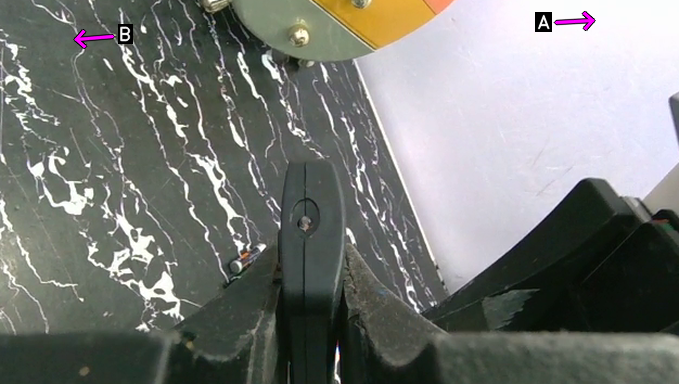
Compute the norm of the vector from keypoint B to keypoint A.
63.9 centimeters.
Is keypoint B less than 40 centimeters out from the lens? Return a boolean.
True
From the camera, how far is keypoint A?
65.2 centimeters.
